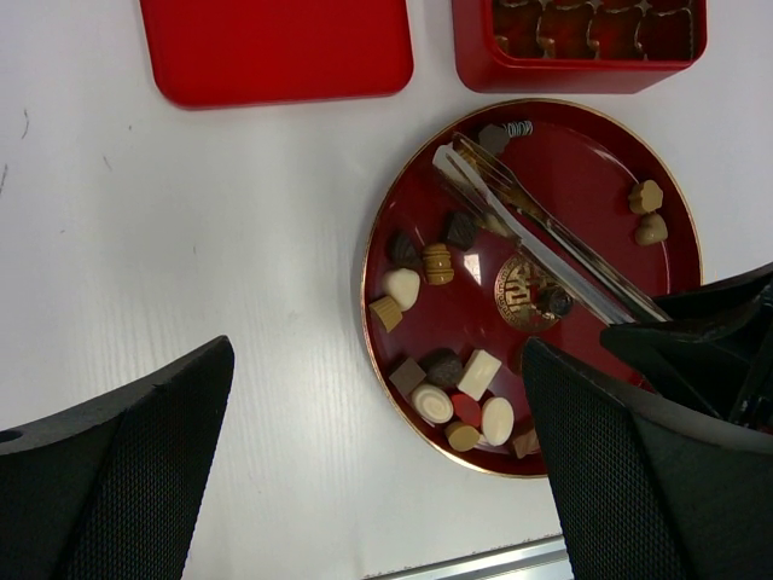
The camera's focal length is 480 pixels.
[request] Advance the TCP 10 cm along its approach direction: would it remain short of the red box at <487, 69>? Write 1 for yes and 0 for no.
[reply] 1
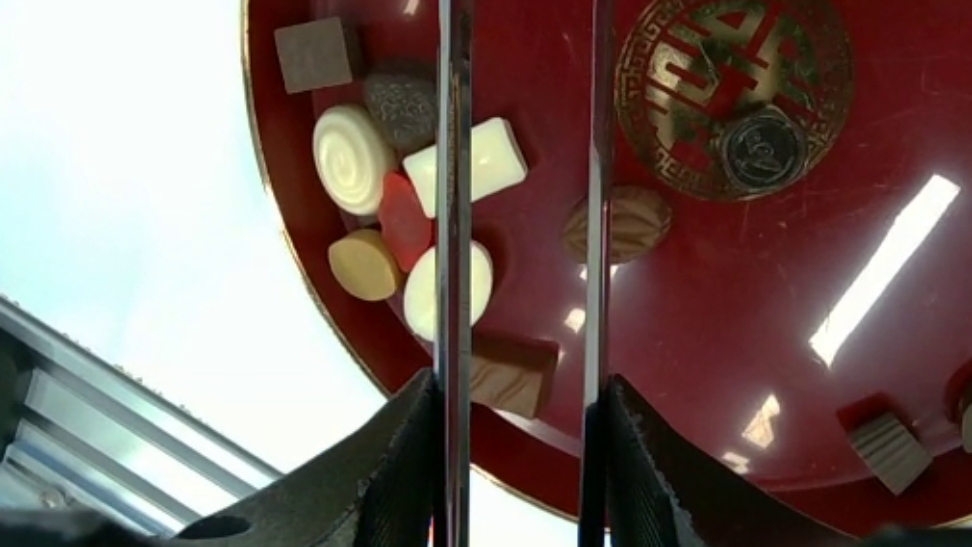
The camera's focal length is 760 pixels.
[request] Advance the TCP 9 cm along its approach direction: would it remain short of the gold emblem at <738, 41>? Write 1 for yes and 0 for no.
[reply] 1
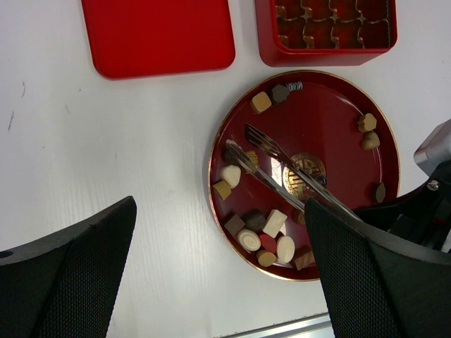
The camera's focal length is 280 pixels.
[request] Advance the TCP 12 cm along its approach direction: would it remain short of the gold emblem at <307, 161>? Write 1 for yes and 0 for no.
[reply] 1
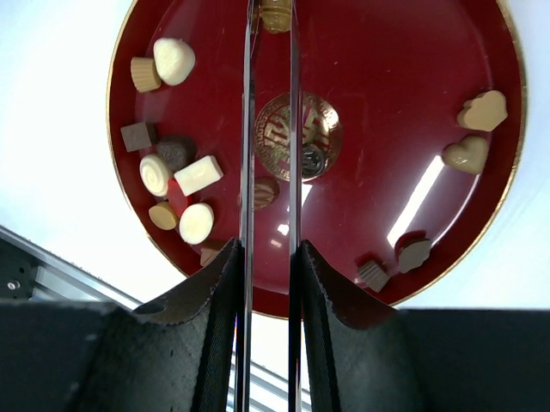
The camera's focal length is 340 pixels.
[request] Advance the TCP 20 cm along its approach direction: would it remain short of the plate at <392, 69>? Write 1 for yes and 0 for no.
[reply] 0
